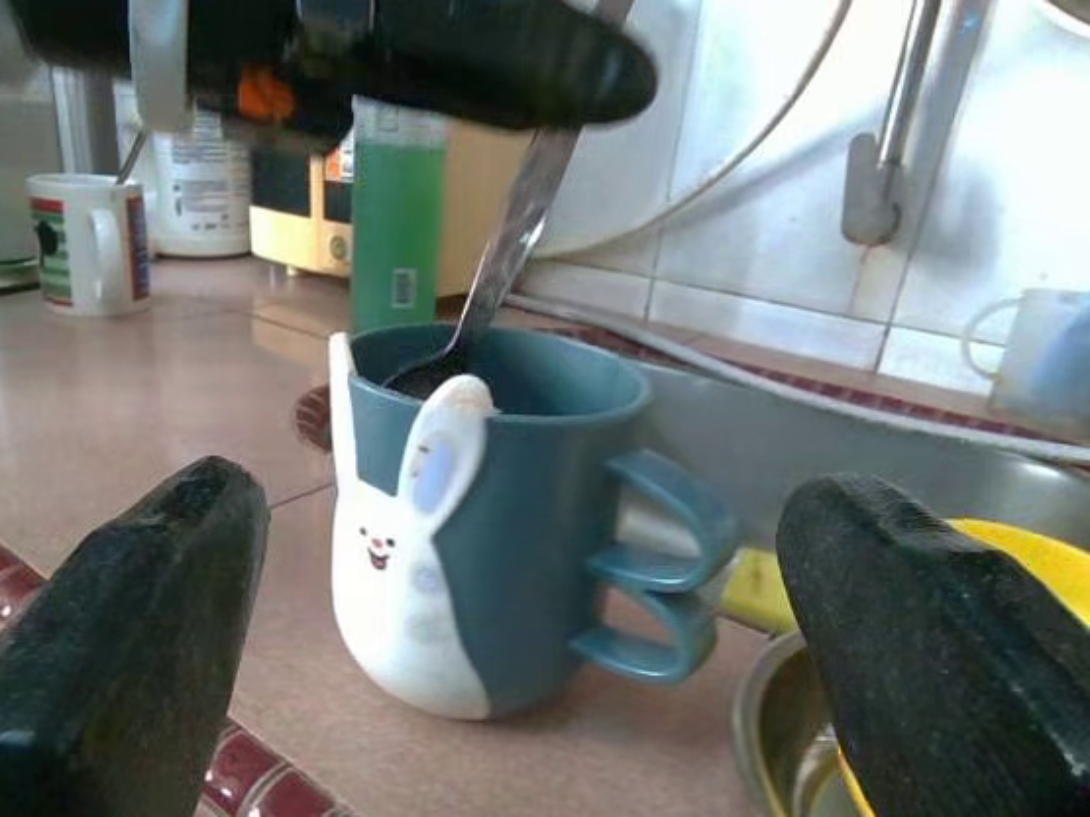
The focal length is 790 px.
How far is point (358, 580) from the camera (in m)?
0.198
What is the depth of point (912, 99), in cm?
51.6
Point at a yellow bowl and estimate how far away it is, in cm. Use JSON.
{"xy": [1061, 564], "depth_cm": 21.0}
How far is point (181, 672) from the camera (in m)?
0.071
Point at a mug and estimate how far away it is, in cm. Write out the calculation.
Position in the image: (476, 554)
Edge pixels: (334, 522), (732, 518)
Size in pixels = sqrt((732 - 334)^2 + (522 - 518)^2) = 398 px
Real size ≈ 9.6 cm
Distance = focal length * real size / size in pixels = 790 * 9.6 / 398 = 19.1 cm
